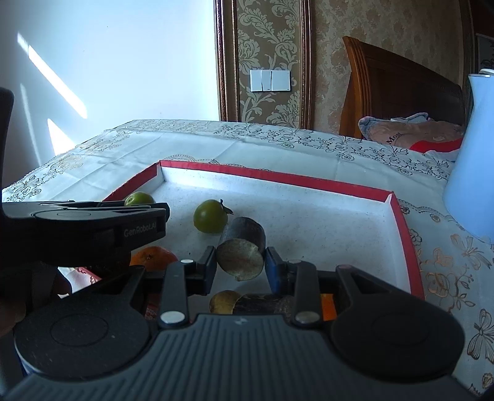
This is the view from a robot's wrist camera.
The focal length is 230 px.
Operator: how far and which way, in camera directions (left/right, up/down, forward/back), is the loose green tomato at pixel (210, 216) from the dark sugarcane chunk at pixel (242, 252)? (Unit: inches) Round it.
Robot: 1 left / 1 up / 4 forward
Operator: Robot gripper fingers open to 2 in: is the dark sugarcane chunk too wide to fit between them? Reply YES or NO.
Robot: NO
